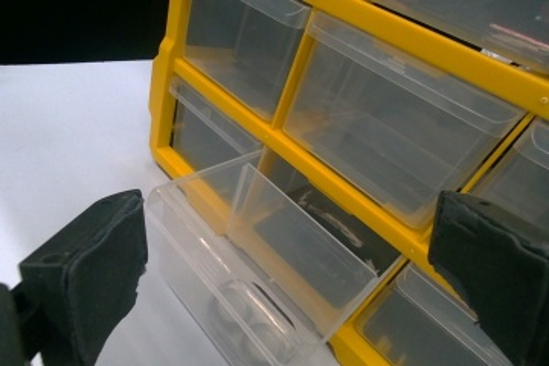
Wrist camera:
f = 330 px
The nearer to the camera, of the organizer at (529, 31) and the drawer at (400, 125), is the organizer.
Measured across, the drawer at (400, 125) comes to 0.079 metres.
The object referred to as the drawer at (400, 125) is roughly 0.111 metres long.
